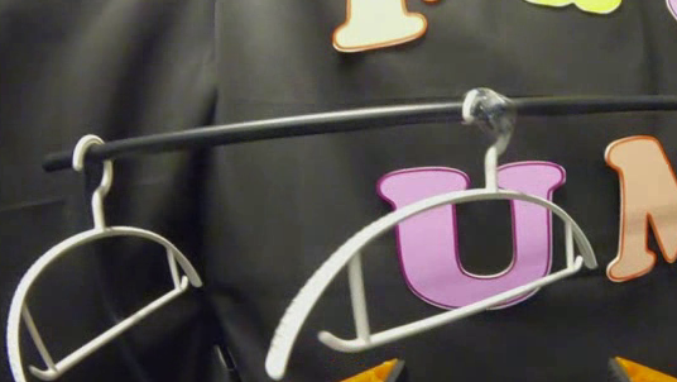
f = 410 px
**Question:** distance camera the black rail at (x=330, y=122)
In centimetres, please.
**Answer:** It's about 30.7 cm away.

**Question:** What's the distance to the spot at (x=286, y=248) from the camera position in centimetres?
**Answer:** Maybe 67.5 cm.

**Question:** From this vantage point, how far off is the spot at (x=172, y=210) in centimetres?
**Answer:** About 60.8 cm.

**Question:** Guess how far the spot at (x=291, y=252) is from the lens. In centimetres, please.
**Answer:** Estimated at 67.4 cm.

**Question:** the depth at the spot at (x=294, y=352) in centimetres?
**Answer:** 65.3 cm.

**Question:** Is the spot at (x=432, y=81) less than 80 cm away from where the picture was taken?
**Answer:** yep

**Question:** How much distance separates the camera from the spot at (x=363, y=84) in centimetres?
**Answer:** It's roughly 66.8 cm from the lens.

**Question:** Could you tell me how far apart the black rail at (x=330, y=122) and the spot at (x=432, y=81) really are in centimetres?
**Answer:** About 39.5 cm apart.

